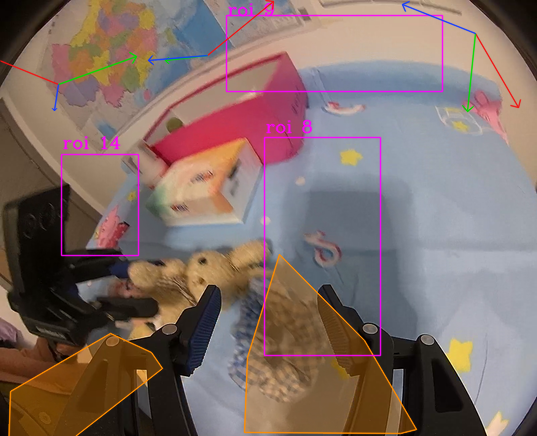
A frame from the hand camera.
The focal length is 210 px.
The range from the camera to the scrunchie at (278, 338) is 11.7 cm.
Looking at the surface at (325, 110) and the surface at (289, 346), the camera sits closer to the surface at (289, 346).
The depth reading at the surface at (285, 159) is 23.7 cm.
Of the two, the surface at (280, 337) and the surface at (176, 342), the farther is the surface at (280, 337).
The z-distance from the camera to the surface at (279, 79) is 19.3 cm.
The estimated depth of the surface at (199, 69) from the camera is 30.2 cm.
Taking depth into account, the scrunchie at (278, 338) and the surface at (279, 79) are 26.2 cm apart.
